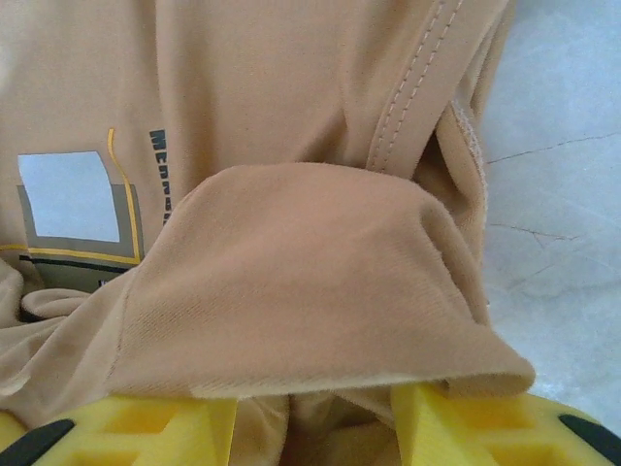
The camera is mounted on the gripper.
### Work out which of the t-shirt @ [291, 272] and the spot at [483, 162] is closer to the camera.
The t-shirt @ [291, 272] is in front.

